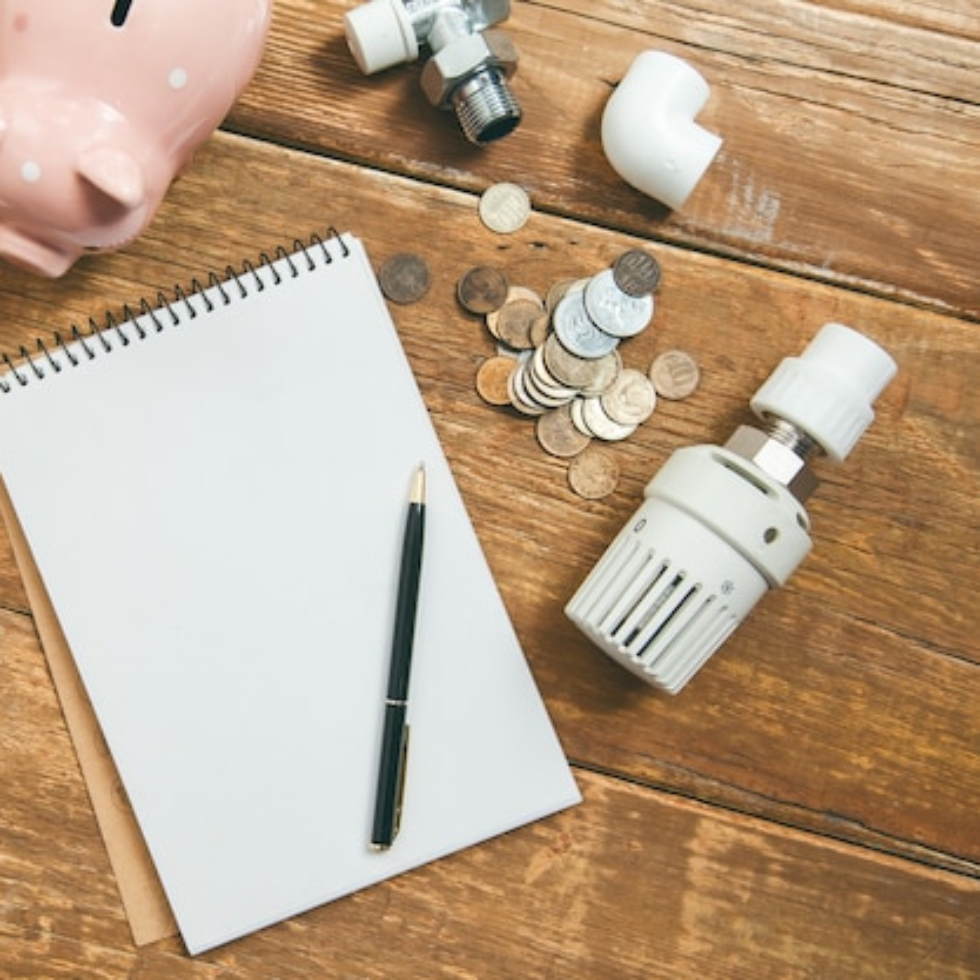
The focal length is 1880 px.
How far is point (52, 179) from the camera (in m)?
0.576
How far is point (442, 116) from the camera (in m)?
0.657
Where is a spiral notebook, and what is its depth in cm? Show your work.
Position in the image: (262, 586)
Opposite edges: (156, 304), (367, 882)
Size in the image = √((367 − 156)² + (882 − 304)²) = 615 px
Actual size ≈ 21.5 cm
Depth = focal length × actual size / size in the image = 1880 × 21.5 / 615 = 65.7 cm
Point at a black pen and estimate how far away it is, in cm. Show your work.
Position in the image: (400, 682)
Opposite edges: (386, 847), (419, 466)
Size in the image = √((419 − 386)² + (847 − 466)²) = 382 px
Actual size ≈ 13.2 cm
Depth = focal length × actual size / size in the image = 1880 × 13.2 / 382 = 65.0 cm
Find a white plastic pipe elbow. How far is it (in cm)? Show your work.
Position in the image: (659, 128)
Opposite edges: (652, 52), (668, 205)
Size in the image = √((668 − 652)² + (205 − 52)²) = 154 px
Actual size ≈ 5.2 cm
Depth = focal length × actual size / size in the image = 1880 × 5.2 / 154 = 63.5 cm
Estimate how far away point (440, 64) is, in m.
0.632
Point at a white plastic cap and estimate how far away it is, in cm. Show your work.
Position in the image: (828, 388)
Opposite edges: (762, 417), (884, 351)
Size in the image = √((884 − 762)² + (417 − 351)²) = 139 px
Actual size ≈ 4.6 cm
Depth = focal length × actual size / size in the image = 1880 × 4.6 / 139 = 62.2 cm
